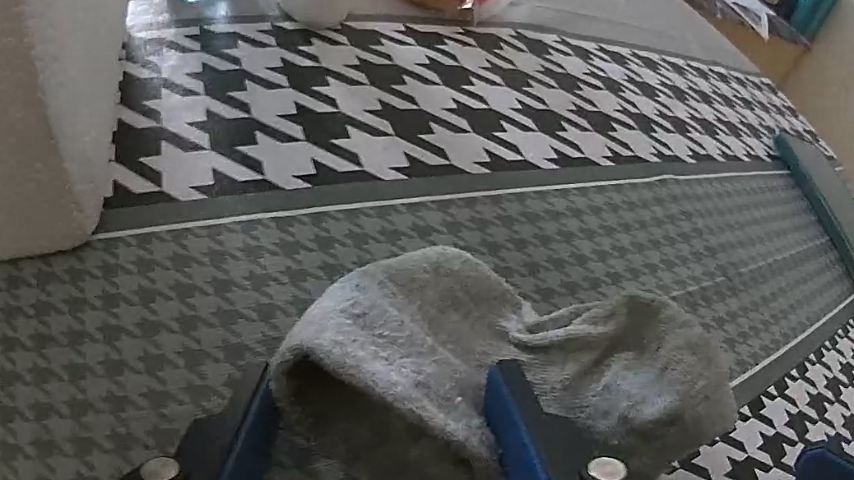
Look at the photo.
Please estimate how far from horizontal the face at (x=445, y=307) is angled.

27 degrees.

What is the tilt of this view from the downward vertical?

41 degrees.

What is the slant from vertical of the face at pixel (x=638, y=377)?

49 degrees.

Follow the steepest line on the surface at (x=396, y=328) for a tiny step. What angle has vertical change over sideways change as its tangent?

30 degrees.

